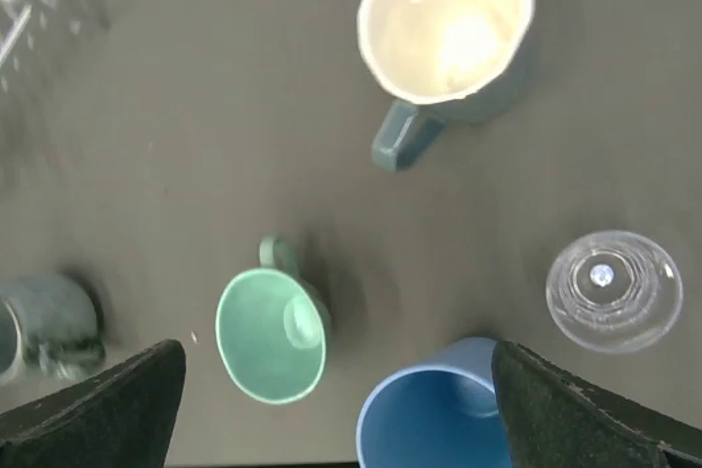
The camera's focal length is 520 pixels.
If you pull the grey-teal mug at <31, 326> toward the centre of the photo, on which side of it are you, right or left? right
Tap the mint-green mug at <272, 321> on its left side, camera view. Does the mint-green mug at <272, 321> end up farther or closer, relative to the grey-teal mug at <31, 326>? farther
